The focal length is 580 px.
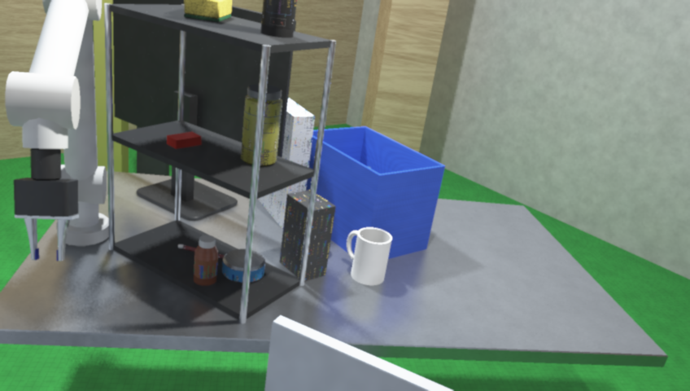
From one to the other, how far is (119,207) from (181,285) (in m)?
0.386

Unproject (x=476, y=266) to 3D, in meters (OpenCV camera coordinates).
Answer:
(0.313, 0.170, 1.376)

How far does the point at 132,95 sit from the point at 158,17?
591mm

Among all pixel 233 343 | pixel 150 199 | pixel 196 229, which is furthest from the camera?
pixel 150 199

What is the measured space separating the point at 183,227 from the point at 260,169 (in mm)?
360

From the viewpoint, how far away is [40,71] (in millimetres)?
871

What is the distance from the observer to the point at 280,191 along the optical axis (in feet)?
4.622

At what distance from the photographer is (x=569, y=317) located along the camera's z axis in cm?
122.5

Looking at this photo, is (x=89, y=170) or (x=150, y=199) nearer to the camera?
(x=89, y=170)

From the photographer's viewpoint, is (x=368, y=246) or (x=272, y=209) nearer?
(x=368, y=246)

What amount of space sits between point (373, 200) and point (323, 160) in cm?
19.9

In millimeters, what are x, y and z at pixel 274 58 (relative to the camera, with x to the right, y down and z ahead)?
(-148, -289, 1218)

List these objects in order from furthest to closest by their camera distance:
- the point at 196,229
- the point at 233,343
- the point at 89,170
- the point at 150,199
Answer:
the point at 150,199 > the point at 196,229 > the point at 89,170 > the point at 233,343

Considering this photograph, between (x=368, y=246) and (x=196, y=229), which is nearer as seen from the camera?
(x=368, y=246)

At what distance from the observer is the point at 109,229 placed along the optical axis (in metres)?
1.195

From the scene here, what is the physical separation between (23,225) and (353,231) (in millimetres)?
1913

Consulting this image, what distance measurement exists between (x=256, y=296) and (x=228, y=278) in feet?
0.267

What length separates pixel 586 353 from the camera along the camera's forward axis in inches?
43.94

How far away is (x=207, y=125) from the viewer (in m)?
1.380

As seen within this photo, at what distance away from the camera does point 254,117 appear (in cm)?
103.1

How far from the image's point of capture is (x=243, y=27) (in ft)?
3.280

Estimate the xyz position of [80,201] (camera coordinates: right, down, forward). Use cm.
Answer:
(-54.4, 1.3, 118.9)

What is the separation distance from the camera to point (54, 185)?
86.8 cm
